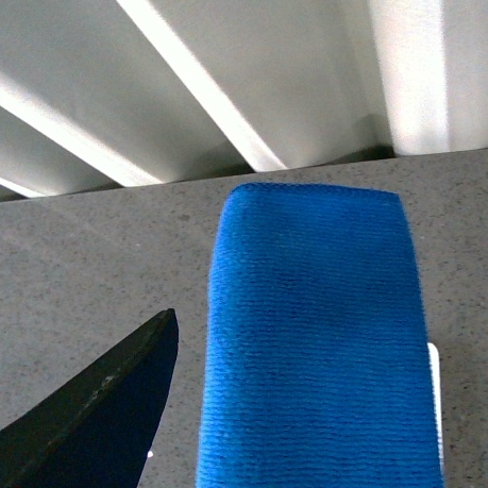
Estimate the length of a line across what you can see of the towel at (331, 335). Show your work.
Real span ~ 9.0 cm
Opposite edges: (207, 335), (426, 335)
Apparent span = 426 - 207 = 219 px
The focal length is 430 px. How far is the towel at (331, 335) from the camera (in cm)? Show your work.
Depth = focal length * real span / apparent span = 430 * 9.0 / 219 = 17.7 cm
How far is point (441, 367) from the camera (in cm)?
29.4
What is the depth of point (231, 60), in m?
0.27
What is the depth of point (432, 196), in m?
0.35
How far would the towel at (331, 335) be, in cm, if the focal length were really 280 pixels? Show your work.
Depth = focal length * real span / apparent span = 280 * 9.0 / 219 = 11.5 cm
